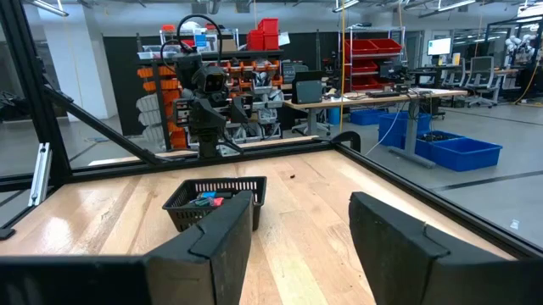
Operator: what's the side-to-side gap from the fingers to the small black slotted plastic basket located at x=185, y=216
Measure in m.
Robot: left: 0.147 m
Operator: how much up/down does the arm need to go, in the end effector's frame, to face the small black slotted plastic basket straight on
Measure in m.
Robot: down: 0.184 m
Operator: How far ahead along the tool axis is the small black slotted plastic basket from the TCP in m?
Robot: 0.267 m
